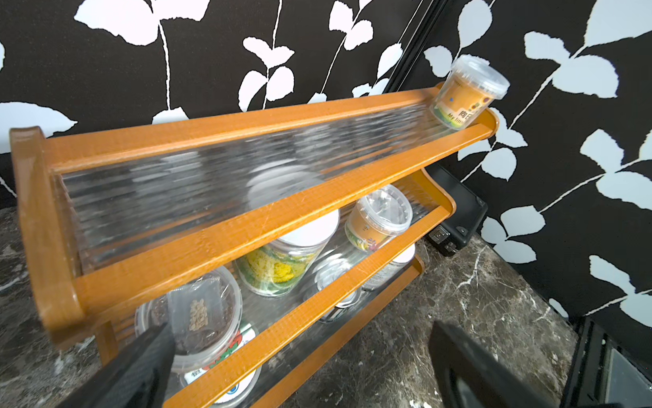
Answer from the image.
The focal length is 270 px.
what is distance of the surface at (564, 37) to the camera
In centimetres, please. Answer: 58 cm
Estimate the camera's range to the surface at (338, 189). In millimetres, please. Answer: 200 mm
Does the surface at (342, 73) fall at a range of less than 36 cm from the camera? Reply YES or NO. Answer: NO
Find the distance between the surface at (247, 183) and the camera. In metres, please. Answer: 0.18 m
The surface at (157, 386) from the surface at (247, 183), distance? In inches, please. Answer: 4 in
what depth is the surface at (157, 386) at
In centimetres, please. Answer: 9 cm
